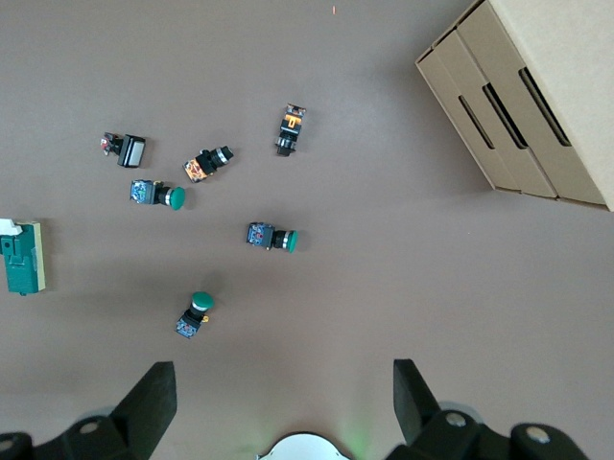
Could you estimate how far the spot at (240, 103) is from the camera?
23.2in, roughly.
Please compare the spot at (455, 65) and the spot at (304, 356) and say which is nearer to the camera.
The spot at (455, 65), it seems.
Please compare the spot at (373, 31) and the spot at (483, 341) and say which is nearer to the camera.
The nearer one is the spot at (373, 31).
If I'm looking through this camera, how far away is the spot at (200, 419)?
Roughly 27.9in.
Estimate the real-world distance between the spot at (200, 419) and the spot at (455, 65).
Around 28.8in.
